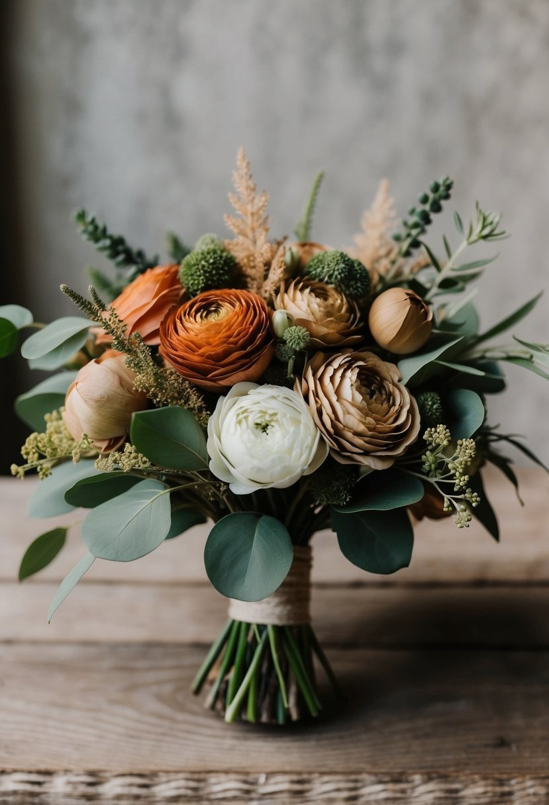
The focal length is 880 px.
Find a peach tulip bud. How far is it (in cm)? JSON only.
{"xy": [103, 402], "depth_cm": 45.4}
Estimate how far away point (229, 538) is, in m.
0.458
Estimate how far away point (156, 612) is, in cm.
66.7
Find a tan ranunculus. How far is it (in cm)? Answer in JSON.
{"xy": [359, 406], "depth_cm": 43.9}
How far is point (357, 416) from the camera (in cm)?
43.6
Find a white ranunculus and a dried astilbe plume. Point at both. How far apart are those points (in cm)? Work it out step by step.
White ranunculus: pixel (262, 438), depth ≈ 43.1 cm
Dried astilbe plume: pixel (249, 227), depth ≈ 49.1 cm
Gap in the image plane ≈ 11.6 cm
Depth gap = 49.1 - 43.1 = 6.0 cm
Distance = sqrt(gap in the image plane^2 + depth gap^2) = sqrt(11.6^2 + 6.0^2) = 13.1 cm
